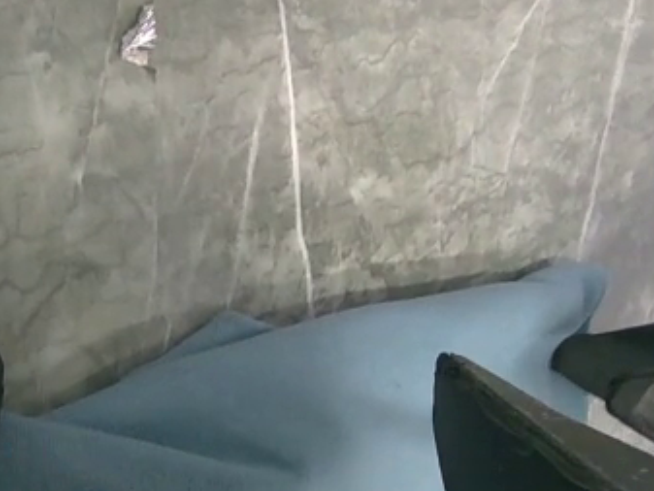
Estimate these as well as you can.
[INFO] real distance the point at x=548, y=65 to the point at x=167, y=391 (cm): 21
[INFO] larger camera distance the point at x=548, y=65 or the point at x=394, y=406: point at x=548, y=65
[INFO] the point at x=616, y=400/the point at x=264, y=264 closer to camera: point at x=264, y=264
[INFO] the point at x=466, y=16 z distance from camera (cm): 26
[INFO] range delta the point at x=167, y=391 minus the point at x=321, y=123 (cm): -4
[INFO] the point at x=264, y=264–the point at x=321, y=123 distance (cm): 4
